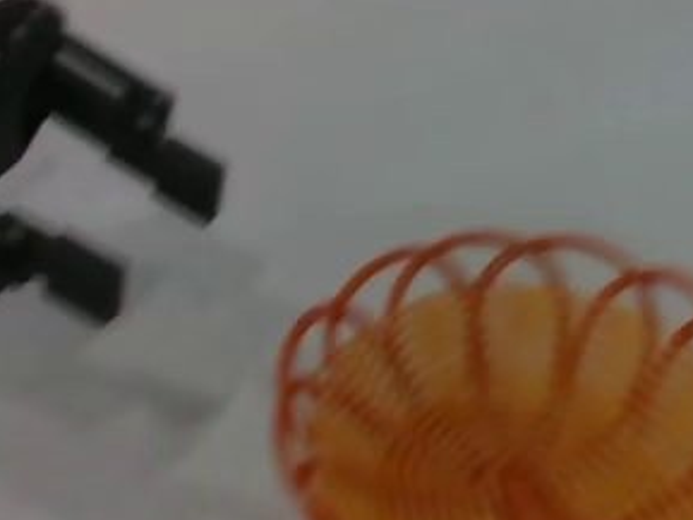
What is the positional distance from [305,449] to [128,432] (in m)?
0.070

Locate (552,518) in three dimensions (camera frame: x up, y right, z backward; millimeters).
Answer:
(-65, 51, -356)

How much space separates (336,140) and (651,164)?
11.0 centimetres

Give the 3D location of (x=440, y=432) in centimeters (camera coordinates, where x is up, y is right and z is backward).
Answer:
(-4.5, 2.4, -37.6)

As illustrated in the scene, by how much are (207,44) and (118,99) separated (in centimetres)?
19.2

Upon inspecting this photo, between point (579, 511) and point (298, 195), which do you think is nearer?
point (579, 511)

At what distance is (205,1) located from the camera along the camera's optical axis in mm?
605

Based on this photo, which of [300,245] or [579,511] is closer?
[579,511]

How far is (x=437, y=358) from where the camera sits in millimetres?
385

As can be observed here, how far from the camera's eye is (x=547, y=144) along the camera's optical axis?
1.641 feet

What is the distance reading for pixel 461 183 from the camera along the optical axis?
48.6 cm

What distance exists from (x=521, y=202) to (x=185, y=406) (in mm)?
134

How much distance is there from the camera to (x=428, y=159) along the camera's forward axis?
1.641ft

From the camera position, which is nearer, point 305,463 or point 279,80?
point 305,463

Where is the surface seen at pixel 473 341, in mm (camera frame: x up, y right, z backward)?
(-22, 34, -388)

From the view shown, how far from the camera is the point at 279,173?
0.501 meters

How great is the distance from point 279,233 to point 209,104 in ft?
0.284

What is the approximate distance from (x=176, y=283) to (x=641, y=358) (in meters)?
0.153

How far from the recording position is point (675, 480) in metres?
0.358

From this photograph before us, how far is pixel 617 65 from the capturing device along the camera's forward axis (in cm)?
53.7

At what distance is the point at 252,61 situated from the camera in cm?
56.3
